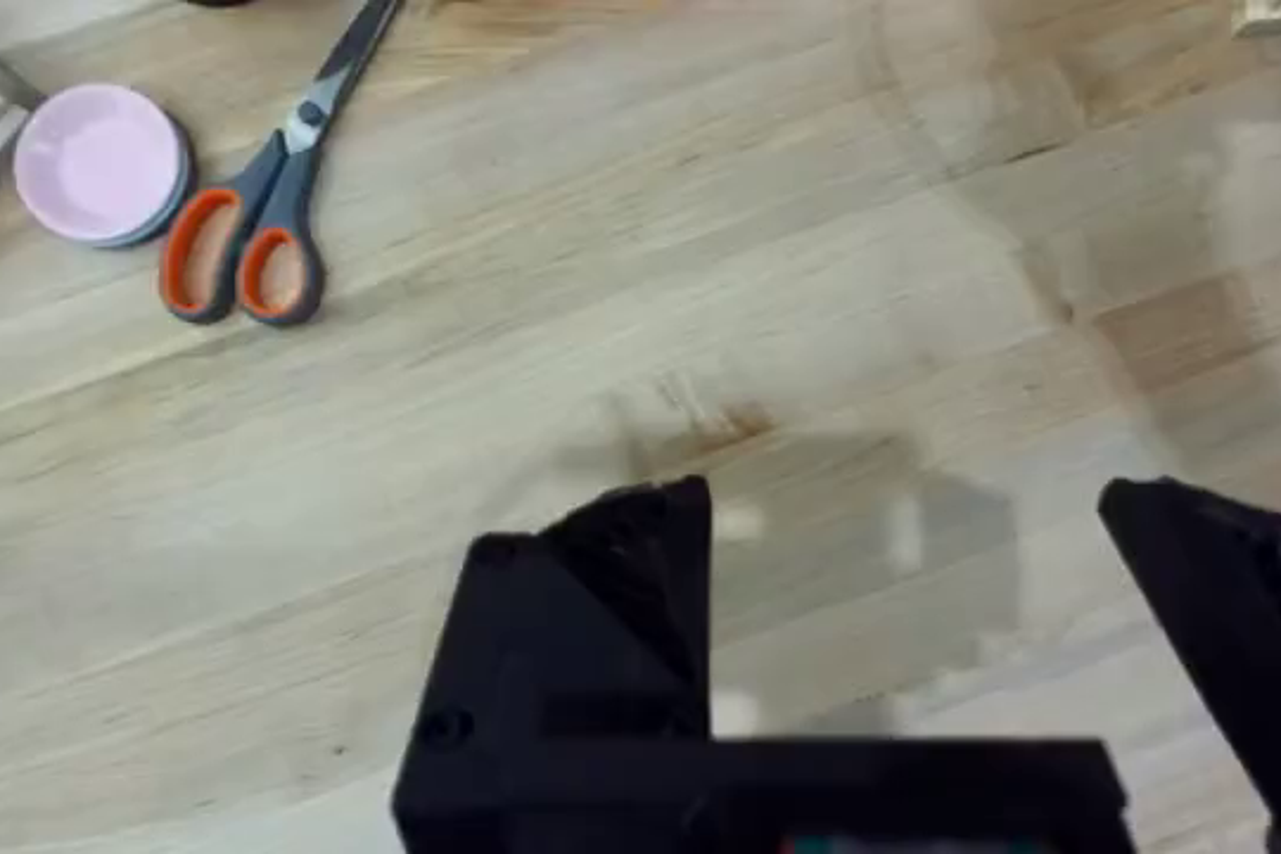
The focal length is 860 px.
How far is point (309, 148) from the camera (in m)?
0.437
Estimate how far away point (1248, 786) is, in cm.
41.8
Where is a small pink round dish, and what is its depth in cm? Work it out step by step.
Location: (98, 162)
Endpoints: (41, 221), (155, 107)
Size in pixels = √((155 - 41)² + (221 - 107)²) = 161 px
Real size ≈ 7.9 cm
Distance from the camera = focal length × real size / size in pixels = 860 × 7.9 / 161 = 42.2 cm
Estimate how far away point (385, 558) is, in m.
0.425
